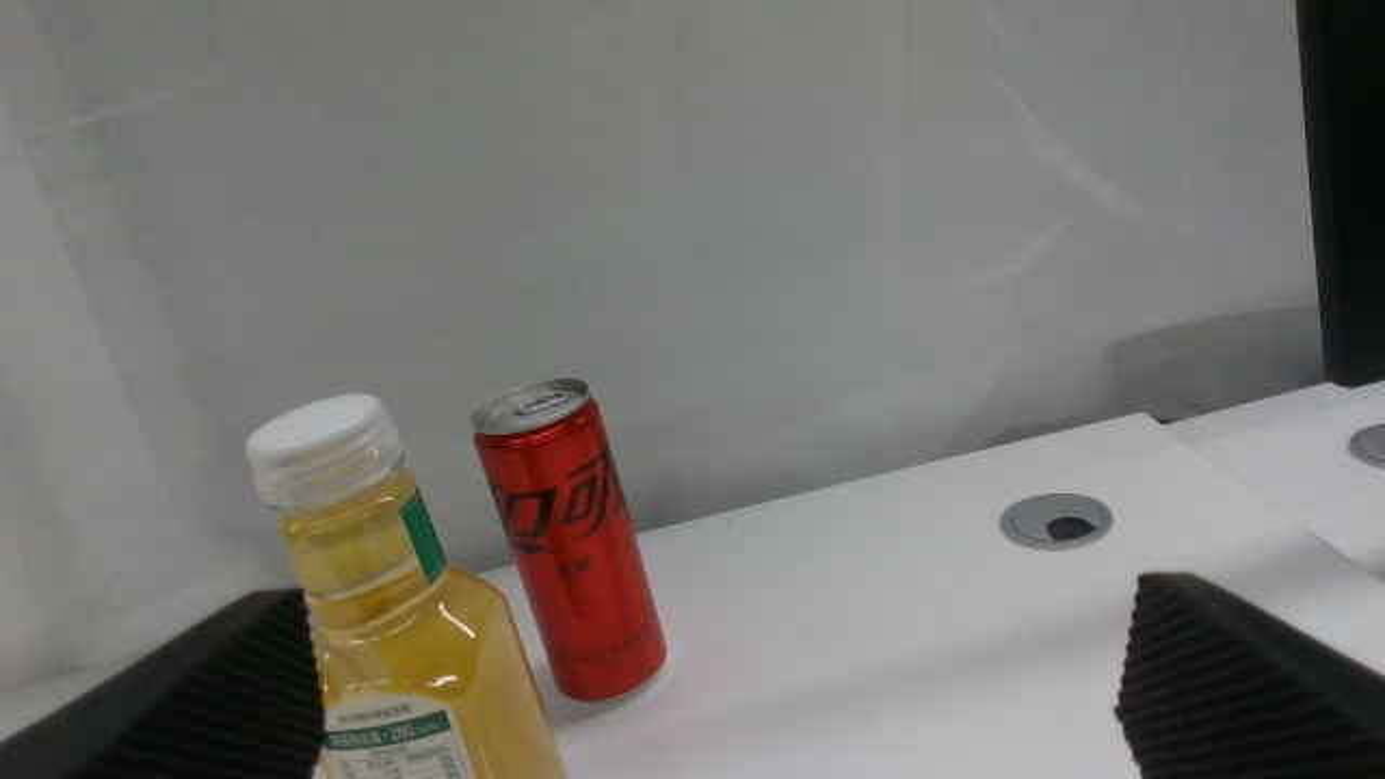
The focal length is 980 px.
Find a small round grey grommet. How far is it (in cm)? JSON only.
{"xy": [1057, 520], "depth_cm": 53.0}
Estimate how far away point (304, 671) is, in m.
0.115
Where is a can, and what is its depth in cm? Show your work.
Position in the image: (568, 537)
Edges: (524, 388), (625, 692)
Apparent size = √((625 − 524)² + (692 − 388)²) = 320 px
Real size ≈ 15.0 cm
Depth = focal length × real size / apparent size = 980 × 15.0 / 320 = 45.9 cm
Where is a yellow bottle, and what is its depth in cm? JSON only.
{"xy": [401, 628], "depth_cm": 28.8}
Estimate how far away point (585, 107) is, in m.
0.555
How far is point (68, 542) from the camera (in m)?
0.596
